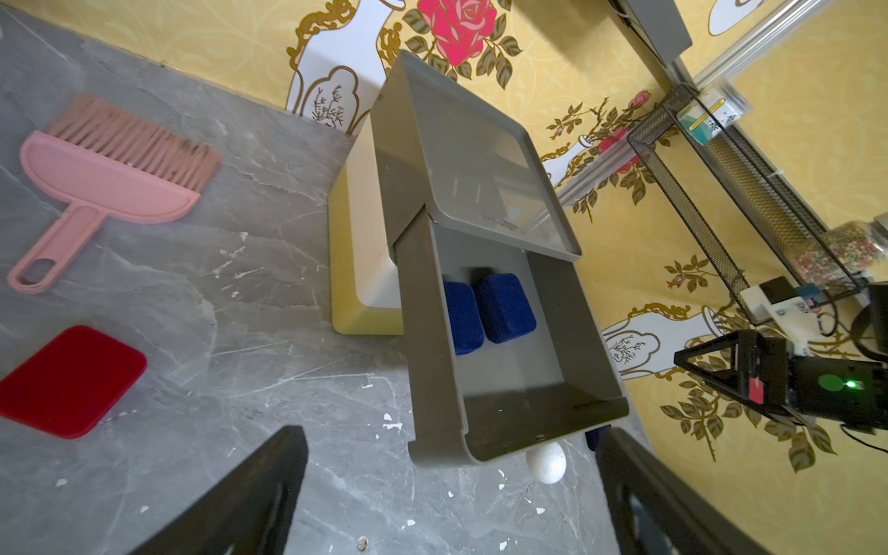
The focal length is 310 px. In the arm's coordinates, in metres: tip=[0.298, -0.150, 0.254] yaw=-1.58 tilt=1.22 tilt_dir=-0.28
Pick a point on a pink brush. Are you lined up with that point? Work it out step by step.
Pink brush: at (106, 160)
Where the gripper would land if lowered straight down: (266, 497)
Error right in the image ≈ -0.222 m
Error up in the image ≈ 0.239 m
Image right, in the arm's axes = (cos(yaw), sin(yaw)) = (cos(-1.58), sin(-1.58)) = (-0.009, -1.000)
Image up, in the arm's axes = (-sin(yaw), cos(yaw)) = (1.000, -0.009)
Move = error right * image right + error up * image up = -0.222 * (-0.009, -1.000) + 0.239 * (1.000, -0.009) = (0.241, 0.220) m
Goal = tip + move = (0.298, -0.150) + (0.241, 0.220) = (0.539, 0.070) m
Length of the move = sqrt(0.241^2 + 0.220^2) = 0.326 m
Lined up (within 0.02 m)? 0.326 >= 0.02, so no
